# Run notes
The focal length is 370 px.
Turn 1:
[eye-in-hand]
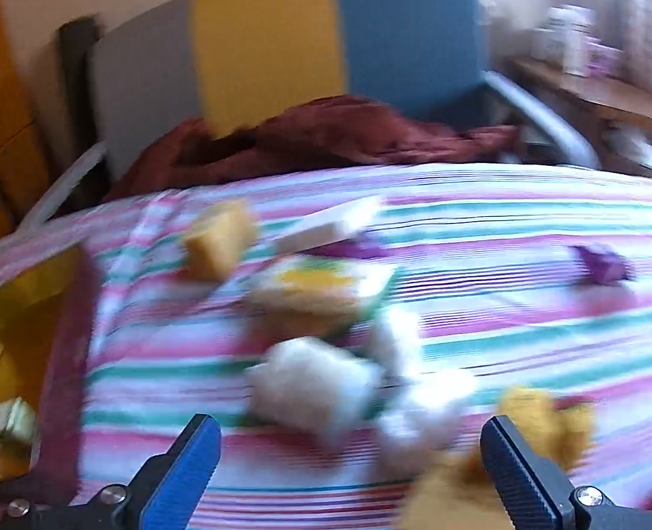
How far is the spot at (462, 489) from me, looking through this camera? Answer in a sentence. Along the camera's viewing axis, the spot at (462, 489) is 156 millimetres out.
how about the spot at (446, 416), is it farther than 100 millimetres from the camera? Yes.
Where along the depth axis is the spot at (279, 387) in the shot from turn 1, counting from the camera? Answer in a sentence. The distance between the camera and the spot at (279, 387) in the shot from turn 1 comes out to 210 millimetres.
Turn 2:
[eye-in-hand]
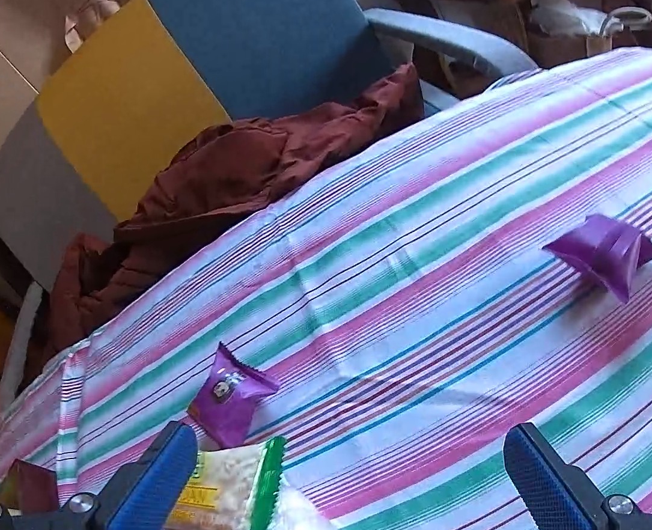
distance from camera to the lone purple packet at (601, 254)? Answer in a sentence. The picture puts the lone purple packet at (601, 254) at a depth of 149 millimetres.
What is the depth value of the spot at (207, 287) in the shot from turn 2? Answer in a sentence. From where the picture was taken, the spot at (207, 287) in the shot from turn 2 is about 325 millimetres away.
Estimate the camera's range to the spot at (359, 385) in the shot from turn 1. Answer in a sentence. The picture puts the spot at (359, 385) in the shot from turn 1 at a depth of 204 millimetres.
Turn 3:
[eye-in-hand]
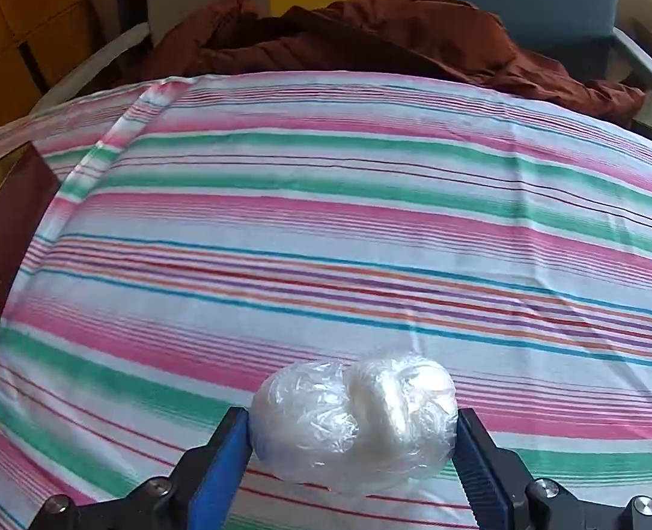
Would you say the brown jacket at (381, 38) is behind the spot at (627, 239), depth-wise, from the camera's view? Yes.
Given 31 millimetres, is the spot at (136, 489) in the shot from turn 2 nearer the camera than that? No.
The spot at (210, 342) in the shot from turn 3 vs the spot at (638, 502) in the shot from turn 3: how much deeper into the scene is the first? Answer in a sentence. The additional distance from the camera to the spot at (210, 342) in the shot from turn 3, beyond the spot at (638, 502) in the shot from turn 3, is 108 millimetres.
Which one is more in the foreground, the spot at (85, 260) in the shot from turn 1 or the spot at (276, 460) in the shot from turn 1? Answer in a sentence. Looking at the spot at (85, 260) in the shot from turn 1 and the spot at (276, 460) in the shot from turn 1, what sits nearer the lens is the spot at (276, 460) in the shot from turn 1.
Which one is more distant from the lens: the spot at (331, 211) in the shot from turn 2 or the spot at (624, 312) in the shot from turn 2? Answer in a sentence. Comparing the spot at (624, 312) in the shot from turn 2 and the spot at (331, 211) in the shot from turn 2, the more distant object is the spot at (331, 211) in the shot from turn 2.
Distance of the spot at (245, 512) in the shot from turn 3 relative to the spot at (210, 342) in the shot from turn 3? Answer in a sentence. The direct distance between the spot at (210, 342) in the shot from turn 3 and the spot at (245, 512) in the shot from turn 3 works out to 75 millimetres.
